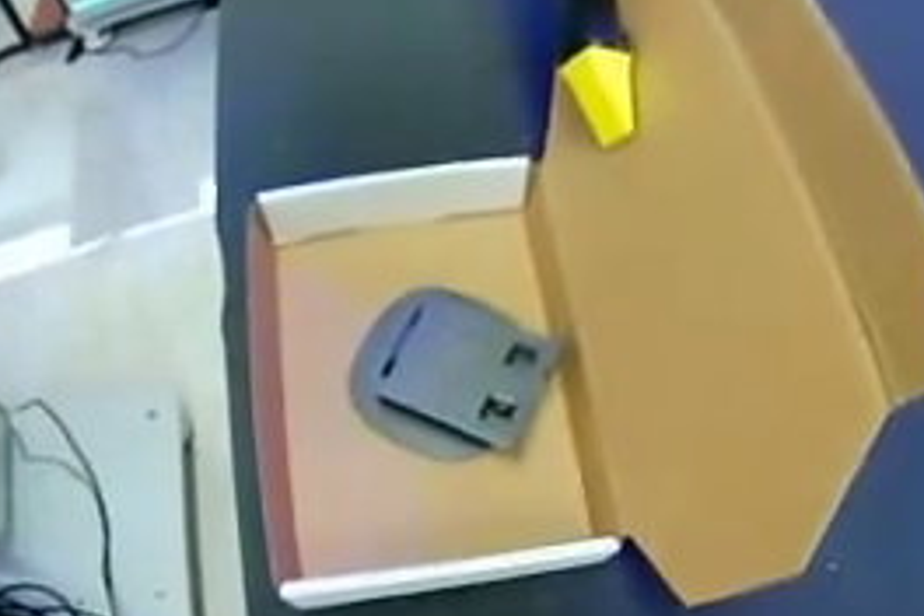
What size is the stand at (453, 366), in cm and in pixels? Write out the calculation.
True size ≈ 7.5 cm
Endpoints: (421, 451), (477, 303)
Size in pixels = √((477 − 421)² + (451 − 303)²) = 158 px
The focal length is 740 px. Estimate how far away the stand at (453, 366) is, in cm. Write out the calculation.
Depth = focal length × true size ÷ size in pixels = 740 × 7.5 ÷ 158 = 35.1 cm
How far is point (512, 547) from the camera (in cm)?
33.2
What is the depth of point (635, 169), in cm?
28.7
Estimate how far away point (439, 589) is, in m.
0.33
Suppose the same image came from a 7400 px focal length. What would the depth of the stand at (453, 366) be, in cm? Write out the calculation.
Depth = focal length × true size ÷ size in pixels = 7400 × 7.5 ÷ 158 = 351.3 cm
